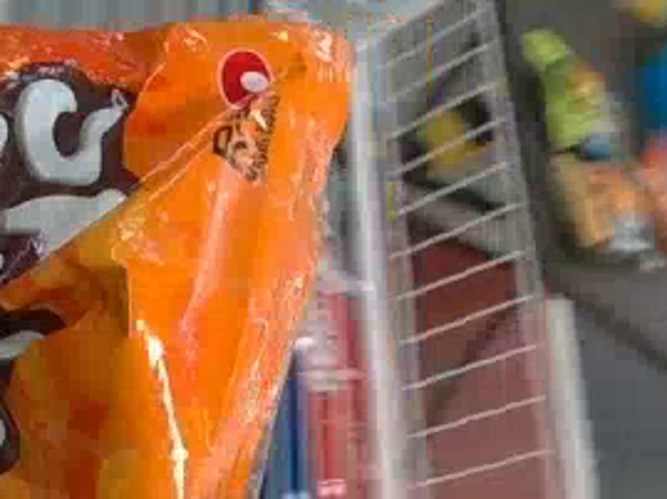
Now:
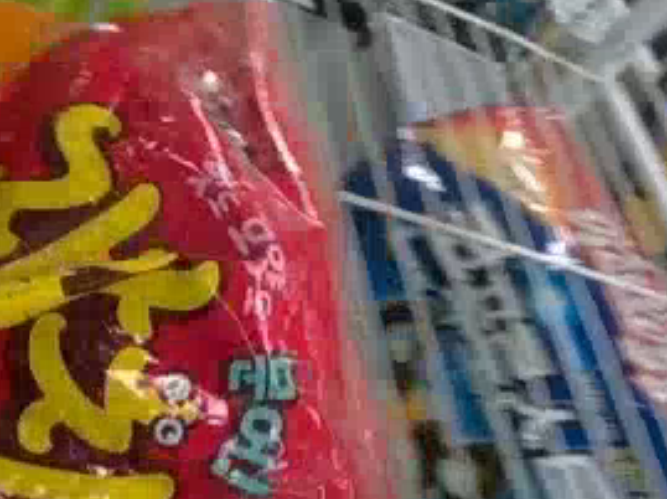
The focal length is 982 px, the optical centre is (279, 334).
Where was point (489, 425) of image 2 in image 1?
hidden
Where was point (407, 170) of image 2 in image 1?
hidden
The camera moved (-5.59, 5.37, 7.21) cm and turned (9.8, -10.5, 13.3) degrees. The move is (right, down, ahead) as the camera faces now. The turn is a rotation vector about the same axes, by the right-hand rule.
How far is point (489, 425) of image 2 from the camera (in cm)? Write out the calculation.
Same point in image 1: hidden, so can't triangulate
Estimated depth ≈ 42.7 cm
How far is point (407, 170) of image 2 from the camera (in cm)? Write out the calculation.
Same point in image 1: hidden, so can't triangulate
Estimated depth ≈ 48.5 cm
